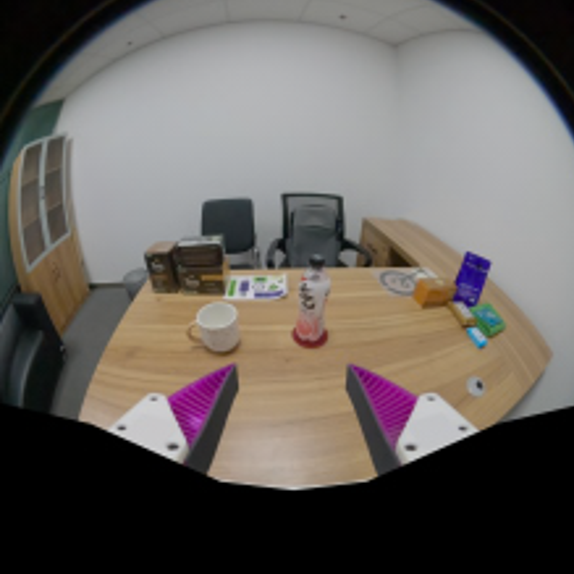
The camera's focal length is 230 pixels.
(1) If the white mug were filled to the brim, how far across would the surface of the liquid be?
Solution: about 8.1 cm
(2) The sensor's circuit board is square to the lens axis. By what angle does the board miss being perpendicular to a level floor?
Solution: about 33 deg
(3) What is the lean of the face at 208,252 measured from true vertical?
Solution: about 1 deg
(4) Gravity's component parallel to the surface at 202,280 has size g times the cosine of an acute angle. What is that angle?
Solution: about 2 deg
